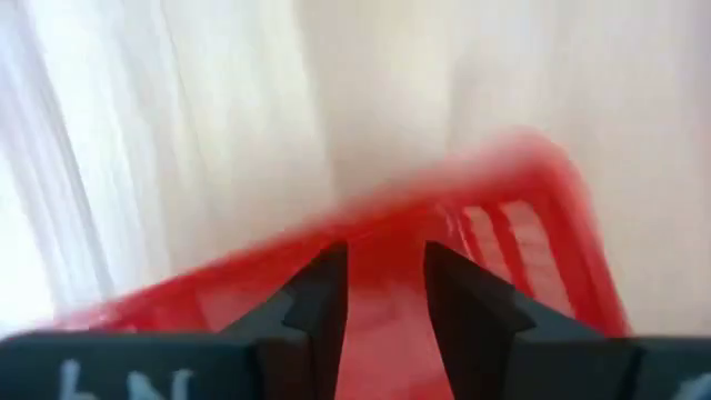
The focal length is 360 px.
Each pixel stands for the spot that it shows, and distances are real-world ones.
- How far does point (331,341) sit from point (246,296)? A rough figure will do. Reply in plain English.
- About 8 centimeters apart.
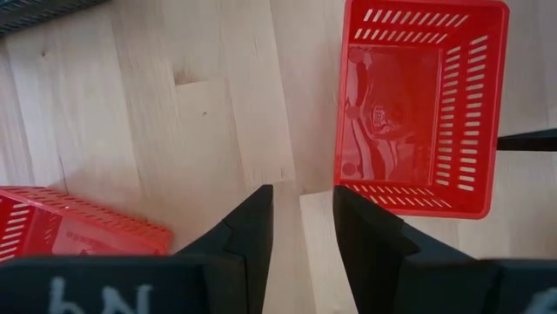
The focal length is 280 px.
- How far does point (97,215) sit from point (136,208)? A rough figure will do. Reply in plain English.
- About 3 centimeters apart.
